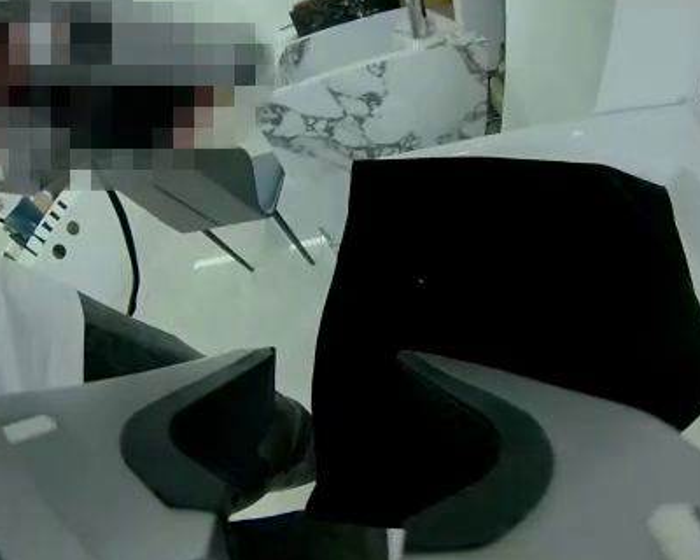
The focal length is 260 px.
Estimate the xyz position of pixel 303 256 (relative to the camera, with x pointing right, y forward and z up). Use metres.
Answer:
(-0.233, 1.315, 0.116)

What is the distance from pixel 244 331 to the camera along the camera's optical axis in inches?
50.78

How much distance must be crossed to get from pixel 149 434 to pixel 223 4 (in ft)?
12.991

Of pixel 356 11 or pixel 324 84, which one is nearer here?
pixel 324 84

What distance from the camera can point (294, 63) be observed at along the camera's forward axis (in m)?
0.649

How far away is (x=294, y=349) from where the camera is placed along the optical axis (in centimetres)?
118.9

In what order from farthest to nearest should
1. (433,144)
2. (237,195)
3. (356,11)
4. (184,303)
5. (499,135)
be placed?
(184,303) → (356,11) → (237,195) → (433,144) → (499,135)

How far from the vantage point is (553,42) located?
0.195m

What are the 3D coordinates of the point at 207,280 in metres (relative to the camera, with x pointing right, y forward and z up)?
(-0.846, 1.469, -0.028)

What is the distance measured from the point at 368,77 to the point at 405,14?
46.1 centimetres

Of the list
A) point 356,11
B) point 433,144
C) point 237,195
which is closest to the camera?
point 433,144

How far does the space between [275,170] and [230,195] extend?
10.69 inches

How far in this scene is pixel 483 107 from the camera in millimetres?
431

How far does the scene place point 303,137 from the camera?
478mm

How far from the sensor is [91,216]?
1.553m

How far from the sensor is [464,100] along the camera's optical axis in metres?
0.417

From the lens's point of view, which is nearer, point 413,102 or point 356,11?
point 413,102

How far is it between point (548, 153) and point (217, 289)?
5.097 feet

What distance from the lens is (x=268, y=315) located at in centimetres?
127.8

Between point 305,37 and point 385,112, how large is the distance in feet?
1.562

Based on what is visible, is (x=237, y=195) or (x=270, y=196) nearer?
(x=237, y=195)

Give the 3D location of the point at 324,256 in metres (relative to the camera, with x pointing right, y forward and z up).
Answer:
(-0.123, 1.279, 0.113)

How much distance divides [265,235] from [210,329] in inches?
23.83
